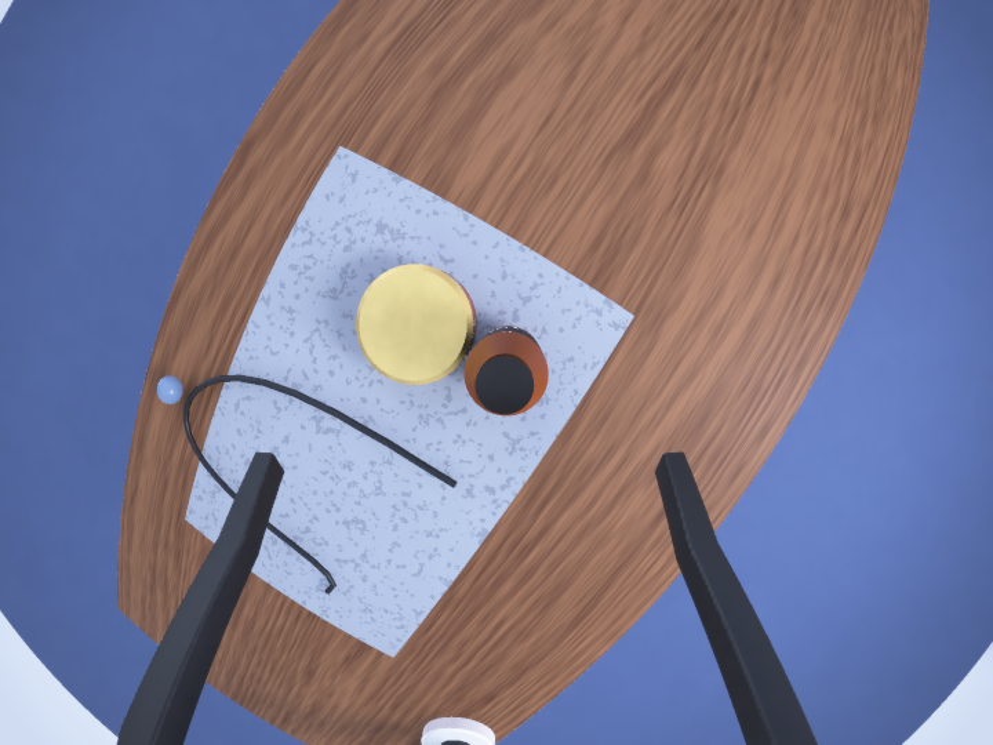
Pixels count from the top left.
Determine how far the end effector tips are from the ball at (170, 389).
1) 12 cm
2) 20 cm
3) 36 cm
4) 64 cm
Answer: 3)
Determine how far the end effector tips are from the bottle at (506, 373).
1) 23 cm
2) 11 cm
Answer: 2)
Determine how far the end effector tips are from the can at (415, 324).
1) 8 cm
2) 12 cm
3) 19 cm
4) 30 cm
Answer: 3)
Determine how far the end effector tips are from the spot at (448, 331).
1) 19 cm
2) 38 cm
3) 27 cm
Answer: 1)
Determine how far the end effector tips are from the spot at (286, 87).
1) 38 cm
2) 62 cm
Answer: 1)
